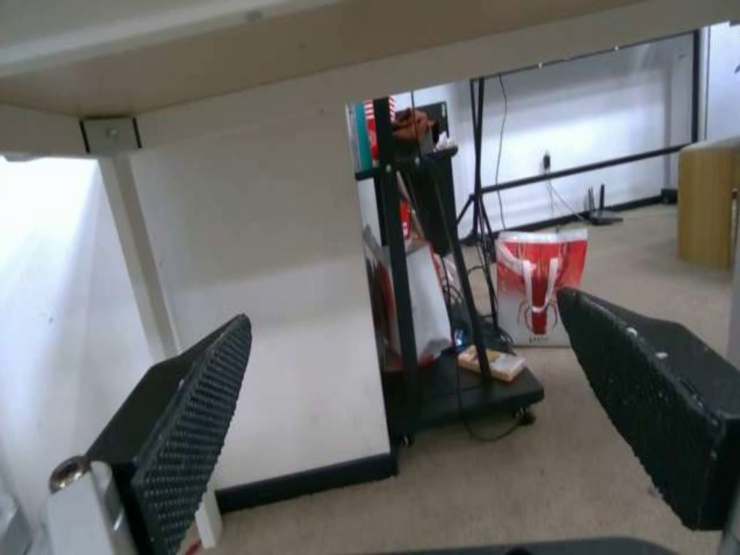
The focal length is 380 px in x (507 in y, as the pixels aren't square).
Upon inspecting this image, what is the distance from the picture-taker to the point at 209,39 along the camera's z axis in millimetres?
412

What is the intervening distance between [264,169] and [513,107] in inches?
101.63

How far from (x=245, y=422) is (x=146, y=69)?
25.71 inches

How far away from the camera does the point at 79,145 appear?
61.2cm

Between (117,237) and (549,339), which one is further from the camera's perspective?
(549,339)

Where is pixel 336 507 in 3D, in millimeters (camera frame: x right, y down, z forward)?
(-88, 405, 924)

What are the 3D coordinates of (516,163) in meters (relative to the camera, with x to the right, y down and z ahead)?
(1.132, -0.725, 2.966)

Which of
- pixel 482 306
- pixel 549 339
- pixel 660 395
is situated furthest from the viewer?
pixel 482 306

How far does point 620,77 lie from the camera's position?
287.2 cm

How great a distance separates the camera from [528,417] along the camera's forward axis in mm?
1064

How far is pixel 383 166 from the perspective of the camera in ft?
3.147

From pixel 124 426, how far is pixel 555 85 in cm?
335.1

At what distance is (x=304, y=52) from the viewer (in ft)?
1.768

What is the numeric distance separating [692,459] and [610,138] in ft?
11.595

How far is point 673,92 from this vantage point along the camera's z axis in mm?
2874

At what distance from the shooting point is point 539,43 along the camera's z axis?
2.251 ft

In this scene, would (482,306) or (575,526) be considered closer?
(575,526)

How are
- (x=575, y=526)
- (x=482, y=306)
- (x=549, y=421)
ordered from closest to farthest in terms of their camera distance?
(x=575, y=526) < (x=549, y=421) < (x=482, y=306)

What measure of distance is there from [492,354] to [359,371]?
47.7 centimetres

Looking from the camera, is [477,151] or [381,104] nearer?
[381,104]

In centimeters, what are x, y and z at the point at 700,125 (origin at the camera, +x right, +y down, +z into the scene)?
(228.5, -85.0, 261.4)

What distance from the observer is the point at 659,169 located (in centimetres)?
301.0
